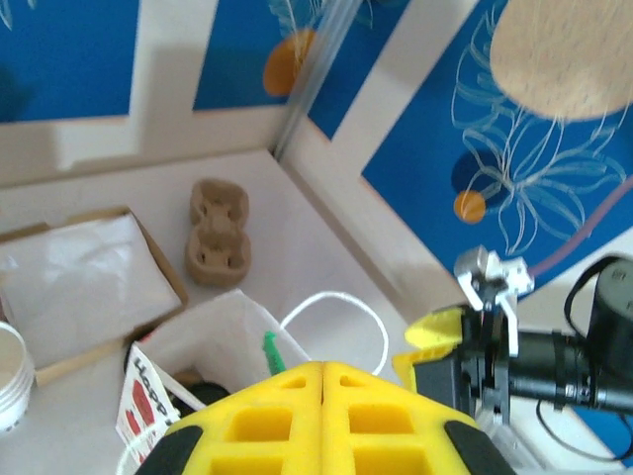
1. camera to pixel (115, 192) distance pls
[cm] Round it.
73 centimeters.
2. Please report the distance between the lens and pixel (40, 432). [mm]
470 millimeters.
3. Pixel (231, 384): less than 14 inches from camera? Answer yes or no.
No.
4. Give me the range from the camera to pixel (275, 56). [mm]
803 millimeters.
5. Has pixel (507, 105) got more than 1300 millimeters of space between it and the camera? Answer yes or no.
No.
